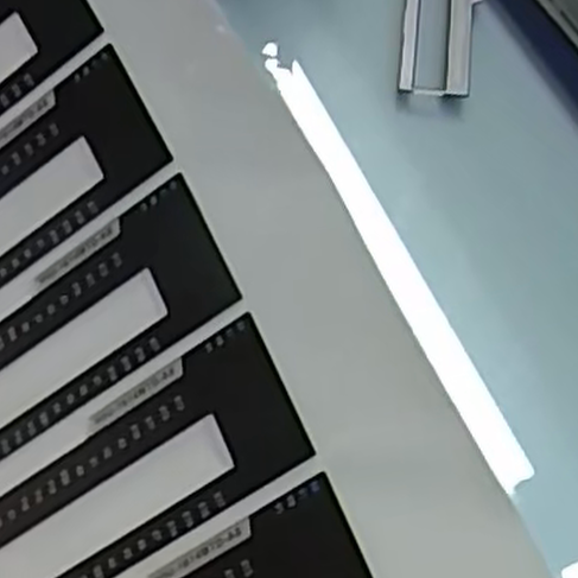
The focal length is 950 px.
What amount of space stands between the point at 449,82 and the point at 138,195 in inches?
7.15

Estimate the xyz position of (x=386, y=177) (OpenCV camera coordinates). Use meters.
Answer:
(0.036, -0.041, 0.344)

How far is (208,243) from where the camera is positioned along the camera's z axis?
0.587 feet

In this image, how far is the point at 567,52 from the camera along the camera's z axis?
1.119ft

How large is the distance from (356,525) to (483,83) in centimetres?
22.3

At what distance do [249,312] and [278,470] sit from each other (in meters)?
0.029

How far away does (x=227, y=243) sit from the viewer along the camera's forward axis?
177 millimetres

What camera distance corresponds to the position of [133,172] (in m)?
0.187

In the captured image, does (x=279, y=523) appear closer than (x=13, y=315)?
Yes

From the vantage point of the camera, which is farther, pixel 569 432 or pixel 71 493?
pixel 569 432

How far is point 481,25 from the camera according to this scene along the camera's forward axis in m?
0.353

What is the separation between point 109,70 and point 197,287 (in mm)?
50

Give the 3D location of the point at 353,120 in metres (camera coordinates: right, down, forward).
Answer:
(0.024, -0.062, 0.349)

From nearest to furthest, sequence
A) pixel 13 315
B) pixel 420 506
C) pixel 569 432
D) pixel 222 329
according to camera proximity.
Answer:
pixel 420 506 < pixel 222 329 < pixel 13 315 < pixel 569 432

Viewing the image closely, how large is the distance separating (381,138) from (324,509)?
0.210 m

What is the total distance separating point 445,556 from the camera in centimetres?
14.7

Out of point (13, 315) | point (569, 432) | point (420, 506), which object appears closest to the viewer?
point (420, 506)

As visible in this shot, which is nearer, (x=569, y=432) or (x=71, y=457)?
(x=71, y=457)

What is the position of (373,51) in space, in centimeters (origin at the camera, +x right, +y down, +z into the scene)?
(3.1, -8.7, 34.5)

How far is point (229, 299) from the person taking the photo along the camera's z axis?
175 millimetres

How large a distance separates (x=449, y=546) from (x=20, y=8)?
0.138 meters

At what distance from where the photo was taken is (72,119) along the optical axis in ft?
0.635

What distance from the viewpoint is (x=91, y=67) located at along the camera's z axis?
7.61 inches
